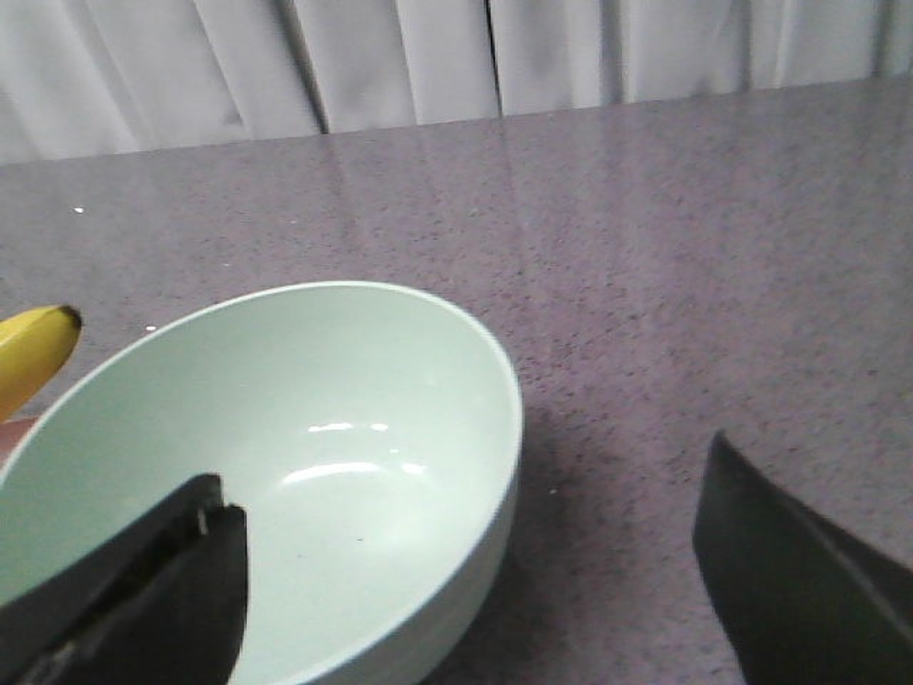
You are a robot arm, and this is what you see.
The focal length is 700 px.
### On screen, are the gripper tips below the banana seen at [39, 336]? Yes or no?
yes

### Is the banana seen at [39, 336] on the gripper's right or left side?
left

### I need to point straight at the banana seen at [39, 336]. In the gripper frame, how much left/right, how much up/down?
left 7.4 in, then down 1.7 in

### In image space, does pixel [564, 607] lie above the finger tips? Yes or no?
no

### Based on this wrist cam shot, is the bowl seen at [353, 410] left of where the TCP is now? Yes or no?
yes

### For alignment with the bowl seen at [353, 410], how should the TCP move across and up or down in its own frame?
left 2.1 in, then down 3.6 in

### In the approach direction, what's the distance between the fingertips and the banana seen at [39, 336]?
7.7 in

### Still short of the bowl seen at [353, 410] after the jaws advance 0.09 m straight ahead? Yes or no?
yes

